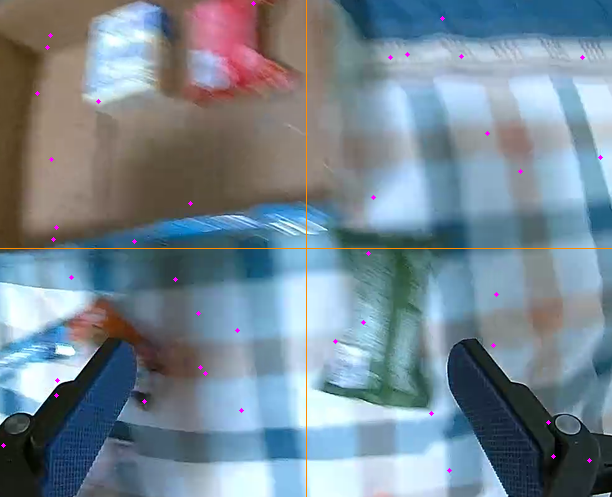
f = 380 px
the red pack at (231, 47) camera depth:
259 millimetres.
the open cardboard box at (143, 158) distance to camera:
288 millimetres.
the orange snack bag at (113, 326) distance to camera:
267 millimetres.
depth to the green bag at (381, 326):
256 millimetres.
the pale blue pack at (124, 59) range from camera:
252 millimetres.
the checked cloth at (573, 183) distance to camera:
246 millimetres.
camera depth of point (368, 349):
256 millimetres.
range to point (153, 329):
275 millimetres.
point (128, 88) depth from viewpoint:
266 millimetres.
